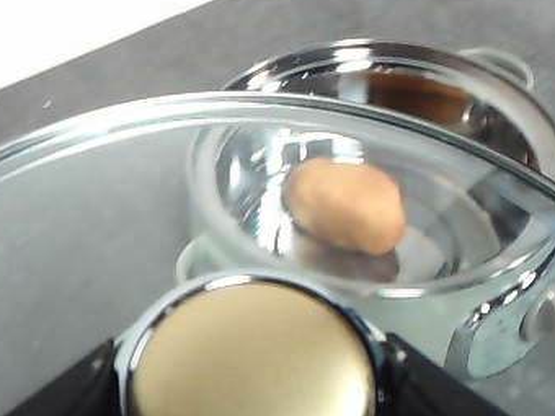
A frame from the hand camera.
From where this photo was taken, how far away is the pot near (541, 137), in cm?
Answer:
Its depth is about 49.3 cm.
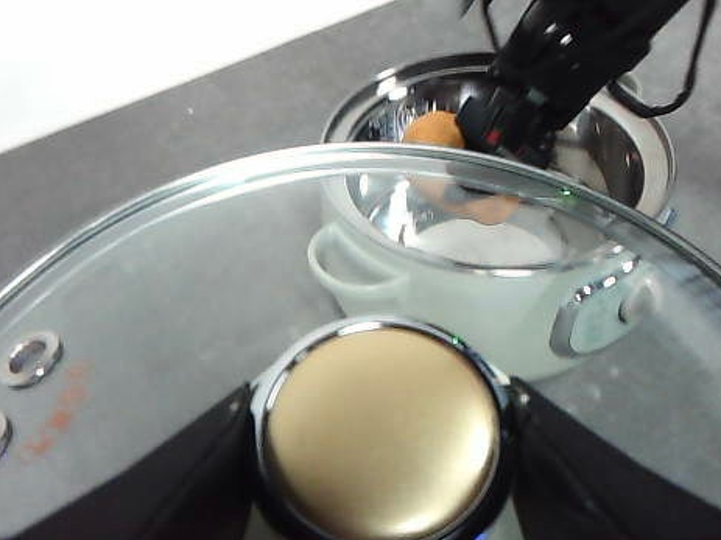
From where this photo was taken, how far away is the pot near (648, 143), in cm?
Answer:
Its depth is about 49.0 cm.
